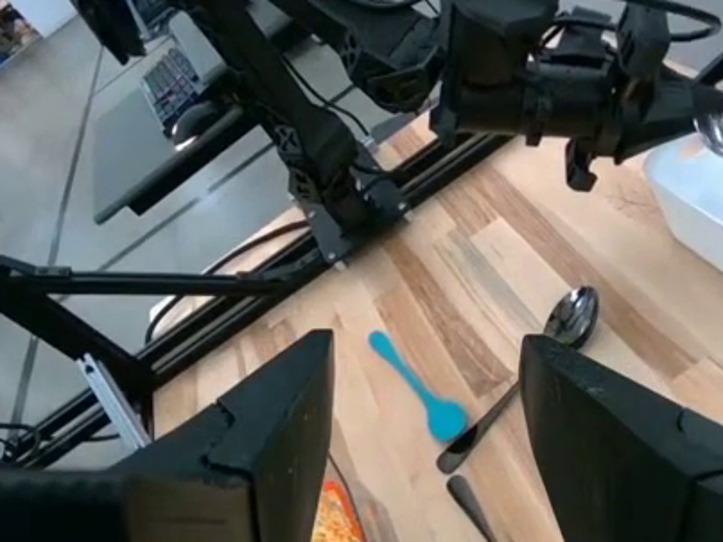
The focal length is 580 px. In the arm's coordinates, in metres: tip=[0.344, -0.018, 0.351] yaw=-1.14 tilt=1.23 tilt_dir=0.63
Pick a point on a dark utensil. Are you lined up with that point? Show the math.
Dark utensil: at (573, 320)
Going straight down, the gripper lands: below the picture
Error right in the picture: about -0.004 m
Error up in the picture: about 0.266 m
Picture right, in the arm's axes = (cos(yaw), sin(yaw)) = (cos(-1.14), sin(-1.14)) = (0.418, -0.909)
Picture up, in the arm's axes = (-sin(yaw), cos(yaw)) = (0.909, 0.418)
Move = error right * picture right + error up * picture up = -0.004 * (0.418, -0.909) + 0.266 * (0.909, 0.418) = (0.240, 0.115) m
Target = tip + move = (0.344, -0.018) + (0.240, 0.115) = (0.584, 0.097) m
Distance to move = sqrt(0.240^2 + 0.115^2) = 0.266 m
Lined up (within 0.02 m)? 0.266 >= 0.02, so no
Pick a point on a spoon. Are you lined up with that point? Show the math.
Spoon: at (444, 410)
Going straight down, the gripper lands: below the picture
Error right in the picture: about -0.138 m
Error up in the picture: about 0.229 m
Picture right, in the arm's axes = (cos(yaw), sin(yaw)) = (cos(-1.14), sin(-1.14)) = (0.418, -0.909)
Picture up, in the arm's axes = (-sin(yaw), cos(yaw)) = (0.909, 0.418)
Move = error right * picture right + error up * picture up = -0.138 * (0.418, -0.909) + 0.229 * (0.909, 0.418) = (0.150, 0.221) m
Target = tip + move = (0.344, -0.018) + (0.150, 0.221) = (0.494, 0.203) m
Distance to move = sqrt(0.150^2 + 0.221^2) = 0.267 m
Lined up (within 0.02 m)? 0.267 >= 0.02, so no
